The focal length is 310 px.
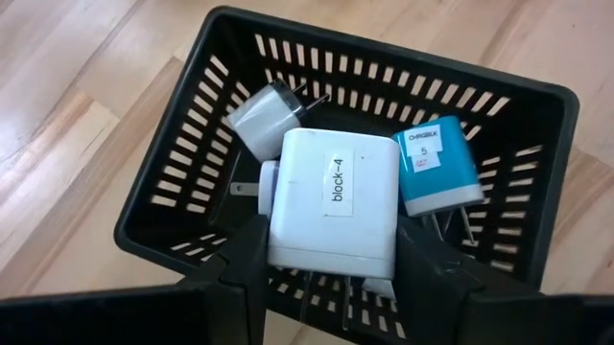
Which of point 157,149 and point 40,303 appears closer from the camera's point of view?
point 40,303

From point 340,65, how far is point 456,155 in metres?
0.066

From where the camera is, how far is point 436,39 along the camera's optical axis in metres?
0.179

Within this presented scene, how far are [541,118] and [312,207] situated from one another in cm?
10.0

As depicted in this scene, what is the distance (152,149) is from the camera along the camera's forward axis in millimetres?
128

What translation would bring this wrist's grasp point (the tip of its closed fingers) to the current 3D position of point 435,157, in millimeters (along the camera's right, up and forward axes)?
(43, 27, 21)

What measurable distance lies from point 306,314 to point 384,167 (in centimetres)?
6.1

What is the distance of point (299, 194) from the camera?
9.1cm

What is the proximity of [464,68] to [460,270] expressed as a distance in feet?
0.270

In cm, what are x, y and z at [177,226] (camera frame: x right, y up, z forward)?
(-6.3, -2.4, 14.8)

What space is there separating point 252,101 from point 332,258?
0.092m

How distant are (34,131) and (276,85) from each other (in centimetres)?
16.9

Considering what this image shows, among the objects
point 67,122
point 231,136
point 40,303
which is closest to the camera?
point 40,303

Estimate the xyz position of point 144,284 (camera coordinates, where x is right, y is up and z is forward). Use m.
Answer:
(-0.092, -0.061, 0.172)

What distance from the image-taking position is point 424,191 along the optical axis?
5.12 inches

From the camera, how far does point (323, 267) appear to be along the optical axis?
87mm

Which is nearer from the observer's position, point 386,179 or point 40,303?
point 40,303

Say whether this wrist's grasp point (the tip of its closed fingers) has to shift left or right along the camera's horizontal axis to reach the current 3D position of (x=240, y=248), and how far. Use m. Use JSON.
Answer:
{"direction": "left", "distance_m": 0.028}

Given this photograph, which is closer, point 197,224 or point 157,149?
point 157,149

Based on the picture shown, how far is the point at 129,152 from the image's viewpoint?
7.37 inches

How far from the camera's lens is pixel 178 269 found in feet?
0.386

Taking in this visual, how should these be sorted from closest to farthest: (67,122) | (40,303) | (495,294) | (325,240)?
(40,303), (495,294), (325,240), (67,122)

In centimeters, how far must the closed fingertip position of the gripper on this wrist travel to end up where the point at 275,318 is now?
8.0

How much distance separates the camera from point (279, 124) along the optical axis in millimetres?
146

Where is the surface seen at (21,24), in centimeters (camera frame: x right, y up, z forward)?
(-19.9, 10.5, 21.3)

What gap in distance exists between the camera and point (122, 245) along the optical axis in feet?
0.397

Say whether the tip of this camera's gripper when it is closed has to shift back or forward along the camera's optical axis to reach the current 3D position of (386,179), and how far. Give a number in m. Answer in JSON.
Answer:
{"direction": "back", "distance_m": 0.017}
